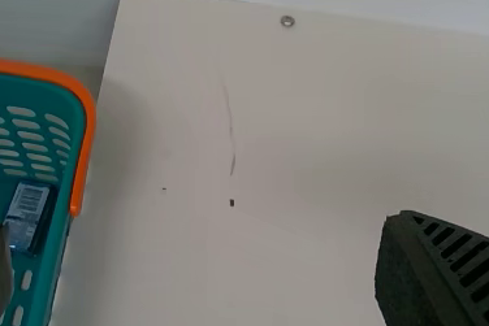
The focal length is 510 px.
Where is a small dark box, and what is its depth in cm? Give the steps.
Location: (29, 218)
Edge pixels: (18, 250), (38, 182)
Size in pixels = √((38 - 18)² + (250 - 182)²) = 71 px
True size ≈ 7.6 cm
Depth = focal length · true size / size in pixels = 510 · 7.6 / 71 = 54.6 cm
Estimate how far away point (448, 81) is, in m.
0.51
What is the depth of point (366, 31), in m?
0.52
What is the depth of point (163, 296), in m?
0.39
